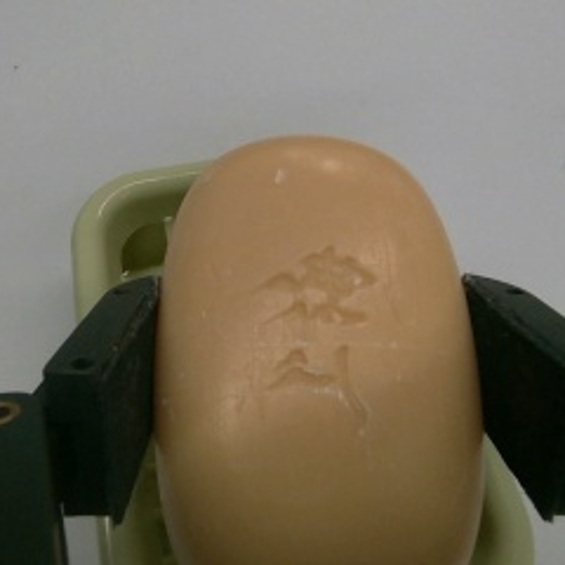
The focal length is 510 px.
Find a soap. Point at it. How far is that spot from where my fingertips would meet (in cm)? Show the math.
Where the fingertips would meet: at (302, 316), depth ≈ 11.4 cm
Soap: at (318, 460), depth ≈ 7.2 cm
Forward = object depth - fingertip depth = 7.2 - 11.4 = -4.2 cm
Right of the fingertips ≈ -0.1 cm
Down from the fingertips ≈ 1.7 cm
Total distance = sqrt(forward^2 + right^2 + down^2) = sqrt((-4.2)^2 + (-0.1)^2 + 1.7^2) = 4.5 cm
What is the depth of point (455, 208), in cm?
17.5
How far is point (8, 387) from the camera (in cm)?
14.3
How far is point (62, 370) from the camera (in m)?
0.067
